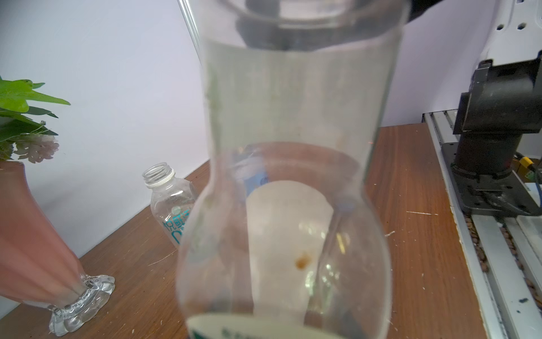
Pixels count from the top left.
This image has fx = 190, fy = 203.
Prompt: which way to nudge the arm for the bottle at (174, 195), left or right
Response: left

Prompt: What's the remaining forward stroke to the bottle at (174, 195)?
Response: about 17 centimetres

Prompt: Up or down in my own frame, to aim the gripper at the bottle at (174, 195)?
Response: down

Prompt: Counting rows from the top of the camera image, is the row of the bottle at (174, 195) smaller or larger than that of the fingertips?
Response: smaller

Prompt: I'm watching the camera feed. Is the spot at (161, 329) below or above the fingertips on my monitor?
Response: below

